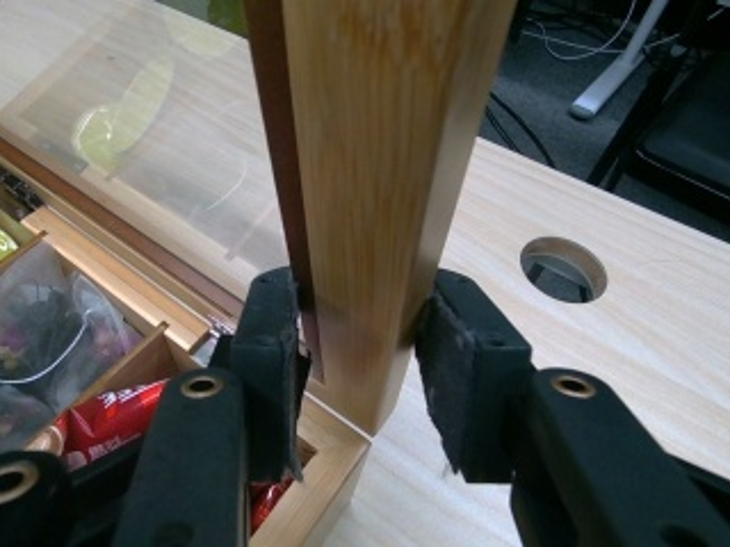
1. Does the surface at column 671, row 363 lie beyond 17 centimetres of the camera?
Yes.
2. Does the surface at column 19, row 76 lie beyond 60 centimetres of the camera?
No.
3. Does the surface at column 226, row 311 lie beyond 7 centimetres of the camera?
Yes.
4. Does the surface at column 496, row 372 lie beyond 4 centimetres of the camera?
Yes.
